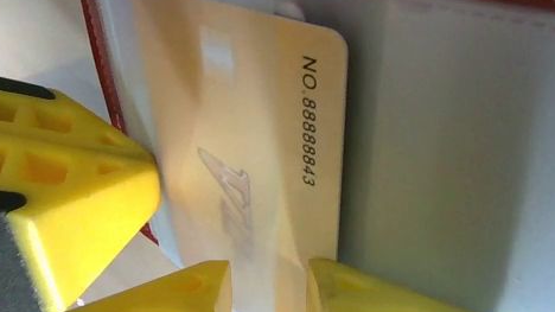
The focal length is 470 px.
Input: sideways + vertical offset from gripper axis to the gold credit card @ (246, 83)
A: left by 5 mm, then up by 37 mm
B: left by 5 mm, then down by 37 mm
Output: A
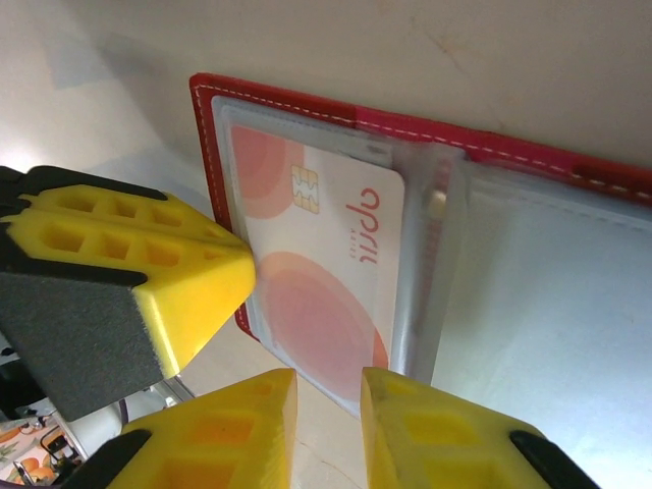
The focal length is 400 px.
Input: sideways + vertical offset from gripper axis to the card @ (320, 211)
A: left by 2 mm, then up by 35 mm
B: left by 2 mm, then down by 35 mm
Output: A
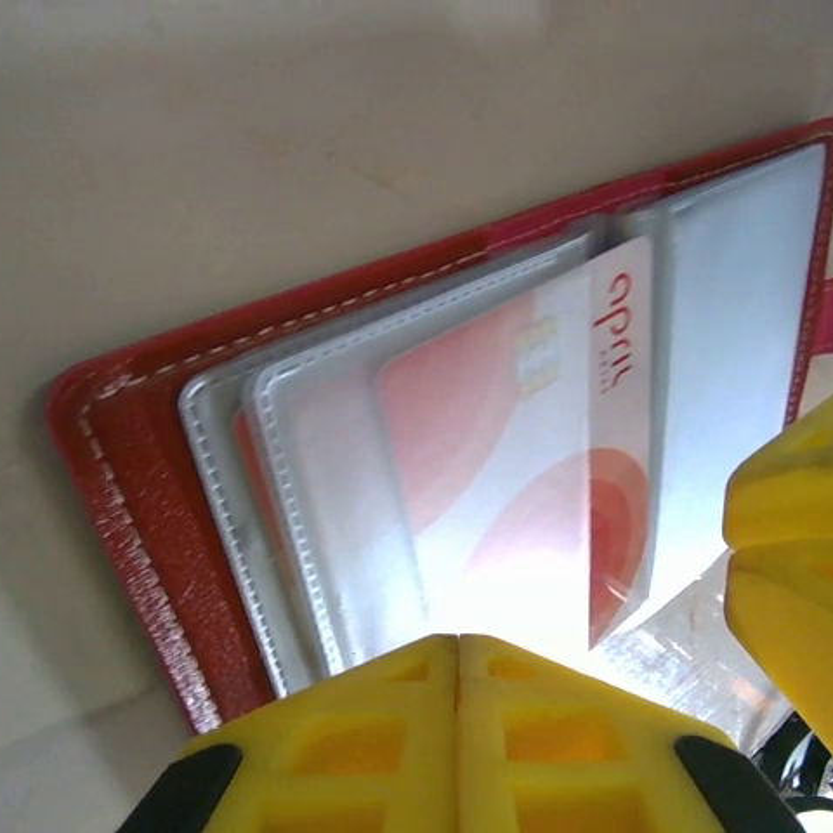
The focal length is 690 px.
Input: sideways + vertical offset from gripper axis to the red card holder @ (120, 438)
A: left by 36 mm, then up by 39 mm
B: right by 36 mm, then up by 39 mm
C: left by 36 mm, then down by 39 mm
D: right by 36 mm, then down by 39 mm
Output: A
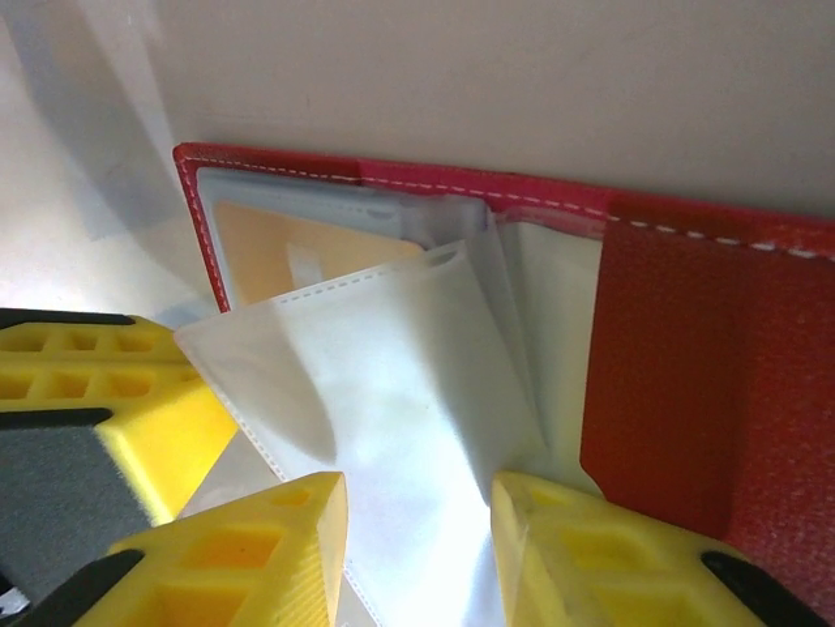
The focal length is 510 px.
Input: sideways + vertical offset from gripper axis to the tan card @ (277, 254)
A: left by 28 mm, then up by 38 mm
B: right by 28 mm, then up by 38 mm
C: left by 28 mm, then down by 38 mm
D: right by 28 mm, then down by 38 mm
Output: A
